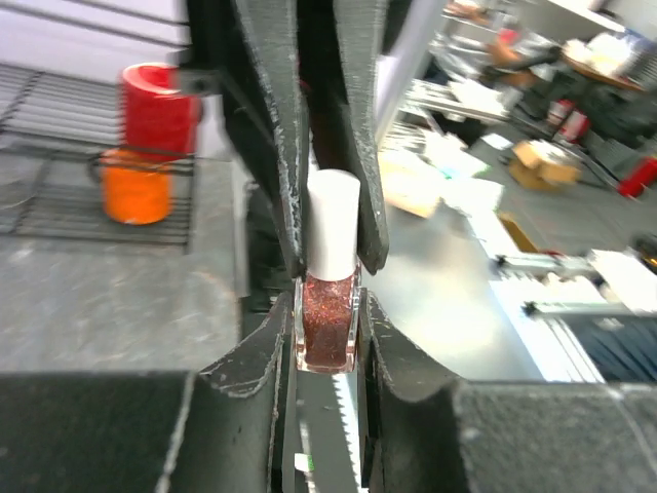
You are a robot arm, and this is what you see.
The camera is separated from pixel (369, 144) by 115 mm.
The distance from the camera to pixel (485, 335) is 657 mm.
From the viewpoint of this photo, pixel (176, 128) is 475 mm away.
The z-distance from the camera to pixel (476, 197) is 874 mm.
